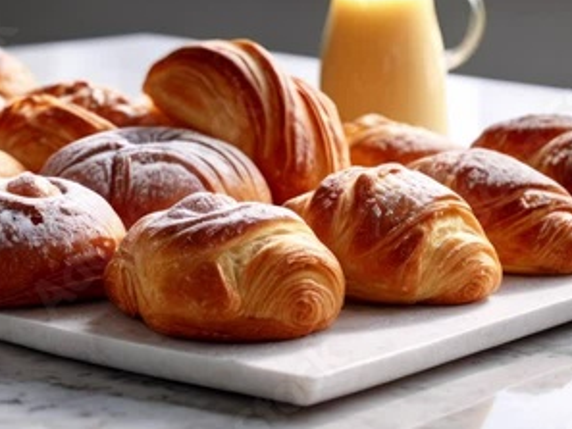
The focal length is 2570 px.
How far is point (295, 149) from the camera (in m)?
1.46
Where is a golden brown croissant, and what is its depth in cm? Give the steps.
Location: (226, 272)
Edge pixels: (108, 264), (343, 281)
Span in the image = sqrt((343 - 108)**2 + (281 - 264)**2) = 236 px
Physical span ~ 11.8 cm
Distance from the camera = focal length * physical span / span in the image = 2570 * 11.8 / 236 = 128.5 cm
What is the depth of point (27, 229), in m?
1.33
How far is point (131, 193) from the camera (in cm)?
140.2
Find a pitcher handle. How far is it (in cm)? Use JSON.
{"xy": [474, 20], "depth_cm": 180.3}
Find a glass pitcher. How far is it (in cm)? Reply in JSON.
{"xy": [390, 29], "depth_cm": 172.4}
